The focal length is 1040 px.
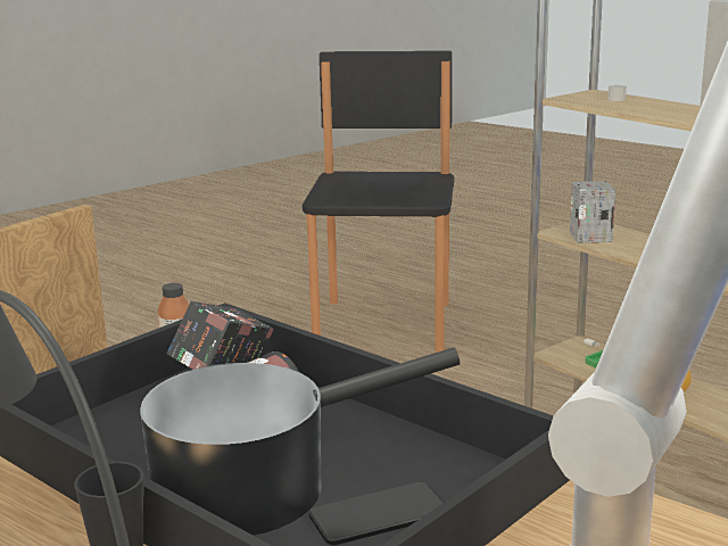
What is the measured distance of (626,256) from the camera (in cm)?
214.5

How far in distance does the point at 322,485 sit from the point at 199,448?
19.2 cm

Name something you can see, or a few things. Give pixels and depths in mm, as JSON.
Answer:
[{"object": "phone", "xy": [373, 513], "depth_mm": 1139}, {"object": "box", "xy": [217, 337], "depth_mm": 1302}, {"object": "pot", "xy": [249, 410], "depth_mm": 1278}]

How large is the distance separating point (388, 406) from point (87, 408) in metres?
0.63

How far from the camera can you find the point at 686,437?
2.65 metres

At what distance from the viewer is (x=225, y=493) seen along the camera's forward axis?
109.5cm

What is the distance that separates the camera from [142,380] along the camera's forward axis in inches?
57.66

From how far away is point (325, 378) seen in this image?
1441 mm

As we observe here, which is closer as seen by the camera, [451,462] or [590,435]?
[590,435]

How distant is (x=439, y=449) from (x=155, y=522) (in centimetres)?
37.0

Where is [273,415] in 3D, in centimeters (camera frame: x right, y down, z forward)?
(-11.0, 17.4, 127.2)

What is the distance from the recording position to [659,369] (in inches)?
33.96

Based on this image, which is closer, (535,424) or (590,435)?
(590,435)

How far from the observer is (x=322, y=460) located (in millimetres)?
1266

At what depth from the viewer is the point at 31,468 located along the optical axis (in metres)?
1.25

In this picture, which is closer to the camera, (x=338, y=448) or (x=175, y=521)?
(x=175, y=521)

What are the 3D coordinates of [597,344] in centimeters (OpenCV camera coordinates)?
(54.5, 16.6, 243.2)
